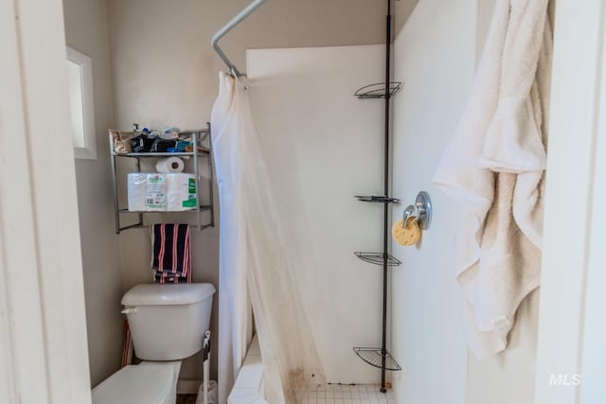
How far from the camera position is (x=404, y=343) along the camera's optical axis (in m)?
1.34

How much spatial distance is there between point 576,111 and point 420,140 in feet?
2.58

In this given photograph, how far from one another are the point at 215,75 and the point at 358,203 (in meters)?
1.12

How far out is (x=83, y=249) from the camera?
55.0 inches

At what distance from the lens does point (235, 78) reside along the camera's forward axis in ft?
4.34

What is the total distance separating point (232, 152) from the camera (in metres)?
1.33

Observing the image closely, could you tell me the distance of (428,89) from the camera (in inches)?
40.5

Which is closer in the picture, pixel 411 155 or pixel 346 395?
pixel 411 155

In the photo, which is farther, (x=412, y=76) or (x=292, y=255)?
(x=292, y=255)

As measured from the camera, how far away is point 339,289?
1.58 metres

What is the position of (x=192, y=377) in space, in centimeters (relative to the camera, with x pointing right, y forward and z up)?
(-68, 168, -109)

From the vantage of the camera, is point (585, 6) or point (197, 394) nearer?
point (585, 6)

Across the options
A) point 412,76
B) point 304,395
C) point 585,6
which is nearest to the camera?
point 585,6

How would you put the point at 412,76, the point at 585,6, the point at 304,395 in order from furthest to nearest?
the point at 304,395
the point at 412,76
the point at 585,6

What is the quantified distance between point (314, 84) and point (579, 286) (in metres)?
1.42

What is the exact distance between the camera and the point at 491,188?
56 cm

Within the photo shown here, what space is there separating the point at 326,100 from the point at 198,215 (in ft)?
3.11

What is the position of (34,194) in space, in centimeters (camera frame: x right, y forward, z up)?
(-37, 38, 1)

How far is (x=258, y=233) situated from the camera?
4.68 feet

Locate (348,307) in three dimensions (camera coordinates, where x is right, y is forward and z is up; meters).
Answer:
(0.27, 1.59, -0.61)

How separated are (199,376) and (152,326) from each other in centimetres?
48

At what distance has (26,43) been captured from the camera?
14.3 inches

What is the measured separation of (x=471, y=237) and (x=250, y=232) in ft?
3.25
